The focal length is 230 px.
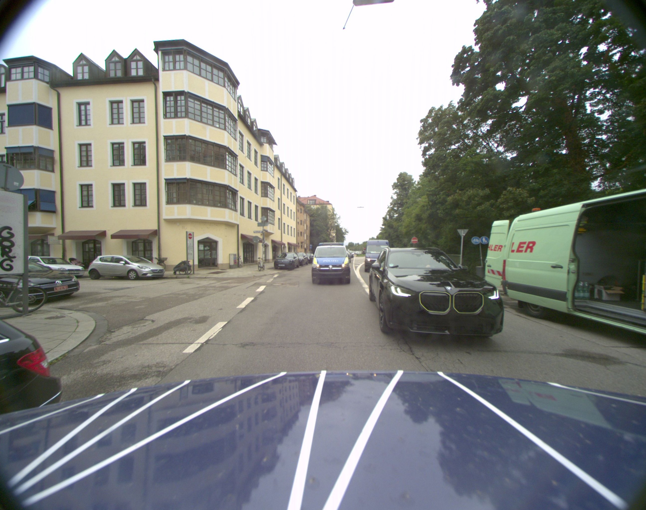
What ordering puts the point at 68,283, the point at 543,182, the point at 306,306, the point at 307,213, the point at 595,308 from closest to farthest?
the point at 595,308, the point at 306,306, the point at 68,283, the point at 543,182, the point at 307,213

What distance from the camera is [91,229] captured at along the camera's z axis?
704 inches

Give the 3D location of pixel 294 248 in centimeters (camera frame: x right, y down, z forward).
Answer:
(-632, -201, 4887)

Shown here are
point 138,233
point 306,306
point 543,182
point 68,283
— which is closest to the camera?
point 306,306

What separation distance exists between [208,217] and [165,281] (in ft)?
19.2

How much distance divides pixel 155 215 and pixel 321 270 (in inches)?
597

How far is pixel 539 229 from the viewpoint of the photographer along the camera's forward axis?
17.2 ft

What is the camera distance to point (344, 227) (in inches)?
3137

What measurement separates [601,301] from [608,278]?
0.55 metres

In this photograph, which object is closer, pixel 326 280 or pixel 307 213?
pixel 326 280

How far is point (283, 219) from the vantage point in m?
37.9

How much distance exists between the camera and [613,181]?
43.3 feet

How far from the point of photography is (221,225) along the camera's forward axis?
18.7 meters

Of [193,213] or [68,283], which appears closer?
[68,283]

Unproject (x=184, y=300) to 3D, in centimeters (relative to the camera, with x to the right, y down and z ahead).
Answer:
(-501, 155, 814)

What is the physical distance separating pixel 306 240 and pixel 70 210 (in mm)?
47736

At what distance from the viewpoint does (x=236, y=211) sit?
20.3m

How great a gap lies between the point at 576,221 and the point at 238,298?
932 centimetres

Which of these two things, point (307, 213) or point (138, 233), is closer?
point (138, 233)

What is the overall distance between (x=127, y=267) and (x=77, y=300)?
5.16 meters

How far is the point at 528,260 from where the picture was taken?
17.8 ft

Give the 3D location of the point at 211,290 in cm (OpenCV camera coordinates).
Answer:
(-506, 149, 1018)

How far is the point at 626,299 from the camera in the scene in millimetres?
4570
